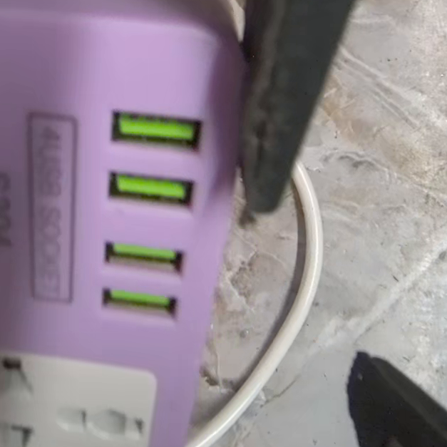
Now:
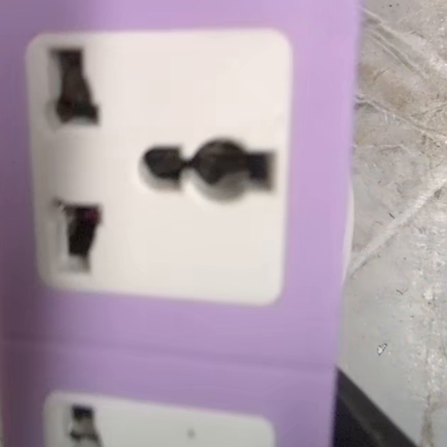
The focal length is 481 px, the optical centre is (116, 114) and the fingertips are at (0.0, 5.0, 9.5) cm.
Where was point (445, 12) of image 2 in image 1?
[444, 67]
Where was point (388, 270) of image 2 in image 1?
[394, 336]
